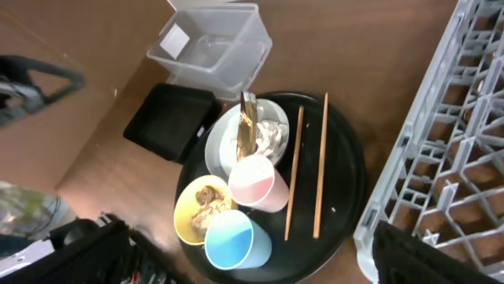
1. Relative to the gripper, how far over to the left or right is the pink cup located at (256, 181) (meters)? Reply in plain English.
The left/right displacement of the pink cup located at (256, 181) relative to the tool tip is 0.008 meters to the right.
